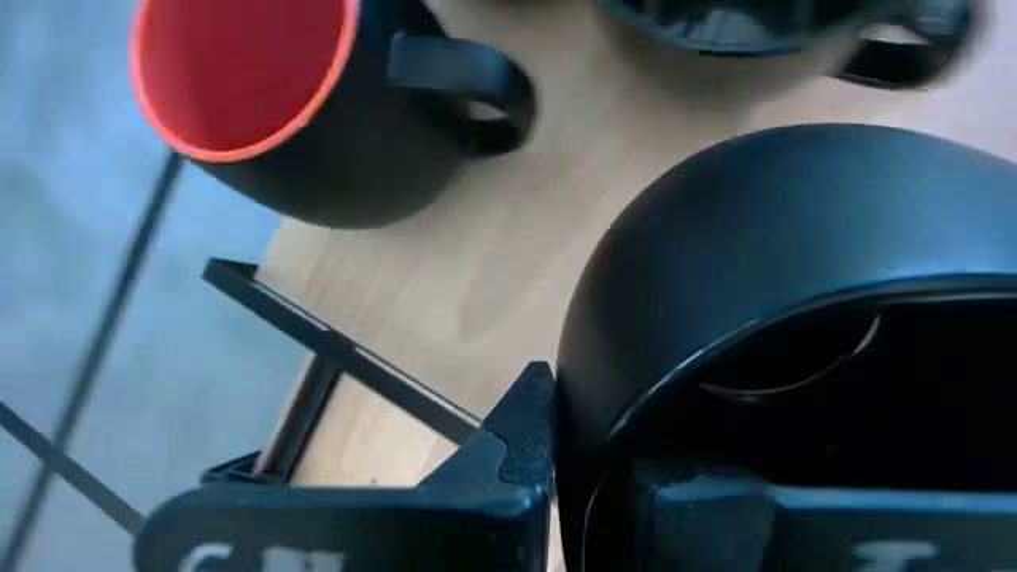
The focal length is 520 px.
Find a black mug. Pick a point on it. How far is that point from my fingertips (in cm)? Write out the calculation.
Where the fingertips would meet: at (560, 380), depth: about 11.0 cm
Black mug: at (344, 88), depth: about 15.7 cm
Forward = object depth - fingertip depth = 15.7 - 11.0 = 4.7 cm
Right of the fingertips: about -6.2 cm
Down from the fingertips: about -8.1 cm
Straight-line distance = sqrt(forward^2 + right^2 + down^2) = sqrt(4.7^2 + (-6.2)^2 + (-8.1)^2) = 11.2 cm
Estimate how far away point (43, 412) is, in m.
1.36
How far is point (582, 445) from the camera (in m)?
0.08
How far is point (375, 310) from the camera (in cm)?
26.7
